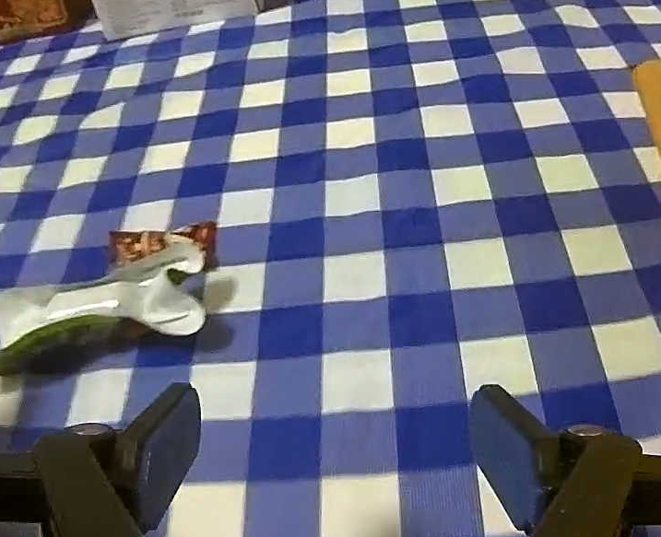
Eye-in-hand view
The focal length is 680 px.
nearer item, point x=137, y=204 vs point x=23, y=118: point x=137, y=204
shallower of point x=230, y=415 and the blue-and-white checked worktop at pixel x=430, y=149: point x=230, y=415
